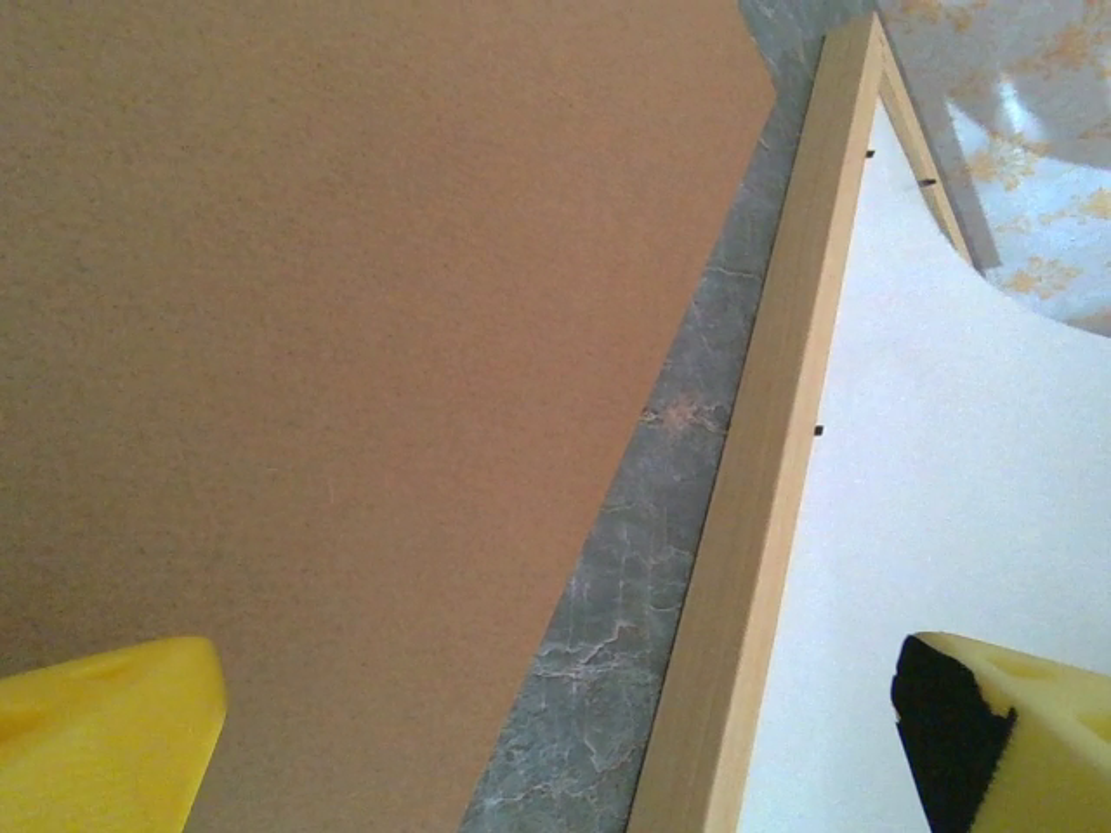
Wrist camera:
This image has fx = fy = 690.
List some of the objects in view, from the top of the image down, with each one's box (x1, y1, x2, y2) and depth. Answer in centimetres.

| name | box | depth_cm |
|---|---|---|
| brown fiberboard sheet | [0, 0, 772, 833] | 14.1 |
| wooden picture frame | [627, 14, 970, 833] | 20.9 |

